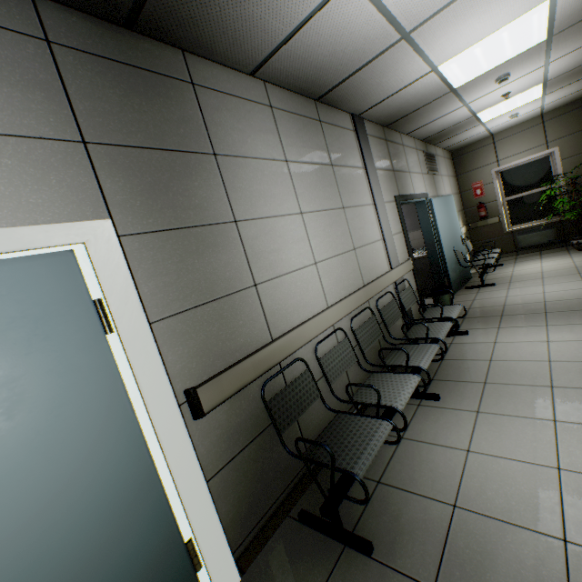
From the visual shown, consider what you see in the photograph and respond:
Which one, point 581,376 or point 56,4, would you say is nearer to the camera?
point 56,4

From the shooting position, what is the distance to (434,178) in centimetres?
657

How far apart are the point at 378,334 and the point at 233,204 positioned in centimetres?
215

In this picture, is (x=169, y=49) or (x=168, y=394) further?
(x=169, y=49)

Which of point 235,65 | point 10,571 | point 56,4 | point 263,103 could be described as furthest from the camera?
point 263,103

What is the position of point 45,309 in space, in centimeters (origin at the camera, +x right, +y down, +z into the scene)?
(-106, 8, 126)

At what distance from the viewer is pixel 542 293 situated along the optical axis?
15.7ft

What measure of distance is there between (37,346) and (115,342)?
0.29 m

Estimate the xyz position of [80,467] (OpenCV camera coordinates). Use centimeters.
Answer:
(-92, 77, 127)

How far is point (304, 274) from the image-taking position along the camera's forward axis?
2631mm

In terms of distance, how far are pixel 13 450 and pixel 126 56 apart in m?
2.07

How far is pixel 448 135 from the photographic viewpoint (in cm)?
635

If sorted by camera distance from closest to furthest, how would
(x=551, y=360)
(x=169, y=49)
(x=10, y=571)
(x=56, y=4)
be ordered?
(x=10, y=571)
(x=56, y=4)
(x=169, y=49)
(x=551, y=360)

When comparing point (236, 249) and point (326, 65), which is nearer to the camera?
point (236, 249)

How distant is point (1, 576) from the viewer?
1.06m

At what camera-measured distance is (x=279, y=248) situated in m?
2.44

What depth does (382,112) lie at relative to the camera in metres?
4.04

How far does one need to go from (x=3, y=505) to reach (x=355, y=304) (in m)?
2.77

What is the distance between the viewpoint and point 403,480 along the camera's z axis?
6.81 ft

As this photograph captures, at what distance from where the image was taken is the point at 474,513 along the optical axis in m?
1.72

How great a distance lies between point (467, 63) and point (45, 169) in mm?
4295

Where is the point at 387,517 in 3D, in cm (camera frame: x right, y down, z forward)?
(61, 144, 184)

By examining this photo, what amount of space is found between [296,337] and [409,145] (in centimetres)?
501
